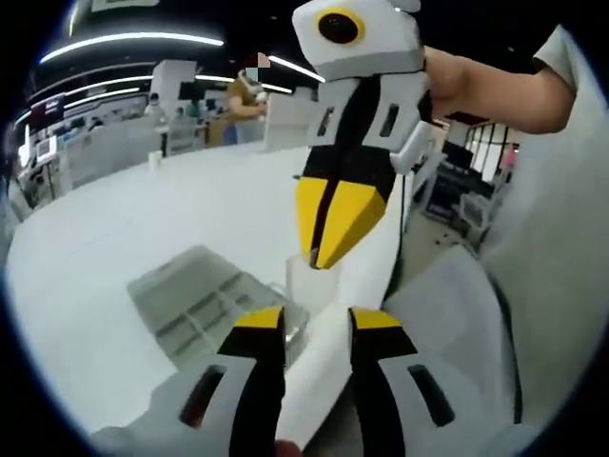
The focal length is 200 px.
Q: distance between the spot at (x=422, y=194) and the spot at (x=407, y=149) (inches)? 132.7in
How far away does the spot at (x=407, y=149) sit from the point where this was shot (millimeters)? 90mm
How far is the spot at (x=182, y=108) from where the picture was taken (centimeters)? 289.6cm
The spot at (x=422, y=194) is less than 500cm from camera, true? yes
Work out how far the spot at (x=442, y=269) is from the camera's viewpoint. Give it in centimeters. 23.6cm
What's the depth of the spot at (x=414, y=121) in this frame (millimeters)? 88mm
